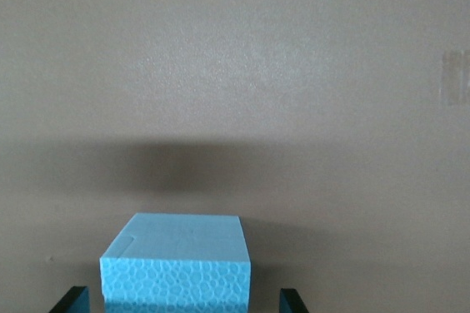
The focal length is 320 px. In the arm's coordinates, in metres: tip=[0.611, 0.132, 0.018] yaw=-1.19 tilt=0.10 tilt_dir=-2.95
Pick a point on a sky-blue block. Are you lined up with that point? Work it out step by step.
Sky-blue block: at (176, 269)
Where the gripper would land: (185, 294)
Offset right in the image ≈ -0.001 m
Offset up in the image ≈ 0.027 m
Image right, in the arm's axes = (cos(yaw), sin(yaw)) = (cos(-1.19), sin(-1.19)) = (0.372, -0.928)
Image up, in the arm's axes = (-sin(yaw), cos(yaw)) = (0.928, 0.372)
Move = offset right · image right + offset up · image up = -0.001 · (0.372, -0.928) + 0.027 · (0.928, 0.372) = (0.025, 0.011) m
Goal = tip + move = (0.611, 0.132) + (0.025, 0.011) = (0.636, 0.143) m
Distance to move = √(0.025² + 0.011²) = 0.027 m
Lined up (within 0.02 m)? 0.027 ≥ 0.02, so no
